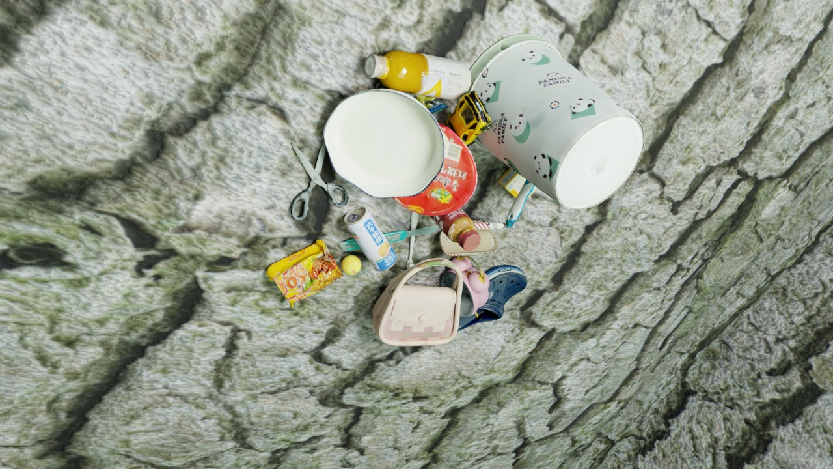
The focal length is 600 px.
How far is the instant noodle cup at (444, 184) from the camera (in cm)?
108.7
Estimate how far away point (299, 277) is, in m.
1.15
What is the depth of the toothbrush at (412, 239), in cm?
127.7
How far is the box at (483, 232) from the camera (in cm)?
132.7
